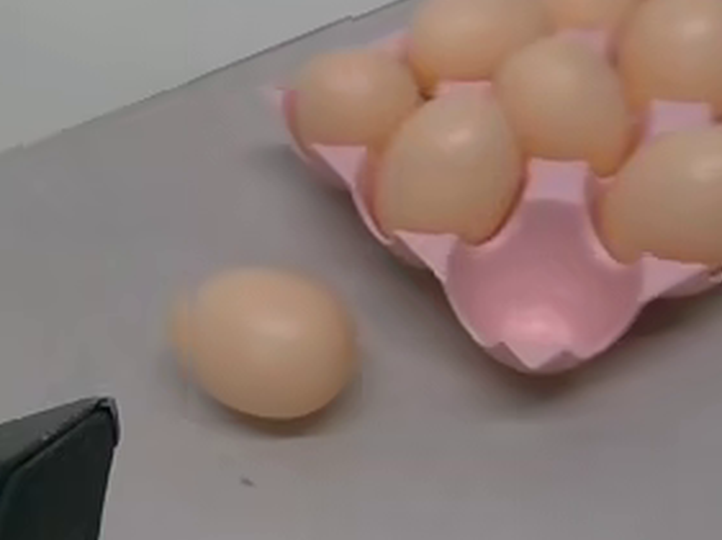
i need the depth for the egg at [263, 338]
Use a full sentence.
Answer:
The egg at [263, 338] is at a depth of 23.9 cm.
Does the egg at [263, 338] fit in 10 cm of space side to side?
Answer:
Yes.
